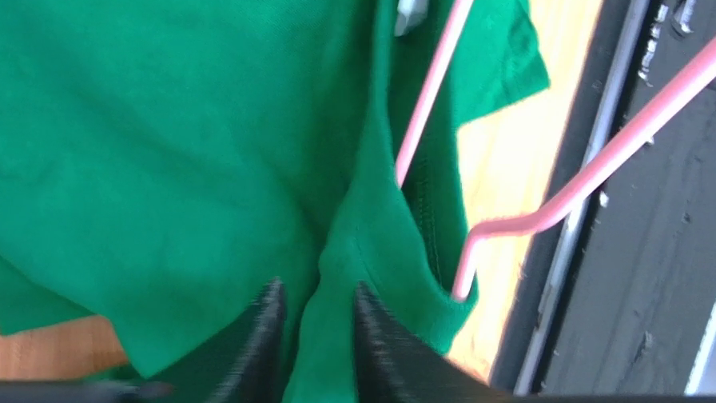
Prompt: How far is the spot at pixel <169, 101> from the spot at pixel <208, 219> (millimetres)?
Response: About 44 mm.

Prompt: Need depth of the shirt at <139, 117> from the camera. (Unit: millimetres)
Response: About 172 mm.

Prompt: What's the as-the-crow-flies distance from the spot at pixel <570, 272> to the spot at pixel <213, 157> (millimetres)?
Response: About 221 mm.

